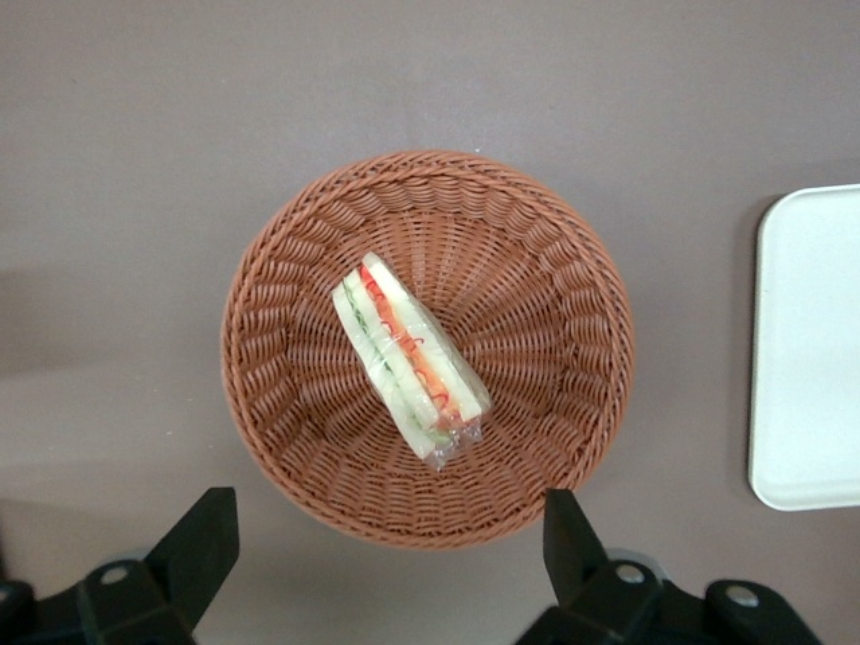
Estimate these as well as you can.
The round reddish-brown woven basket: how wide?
Probably around 11.3 inches.

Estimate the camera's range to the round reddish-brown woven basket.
Approximately 15.6 inches.

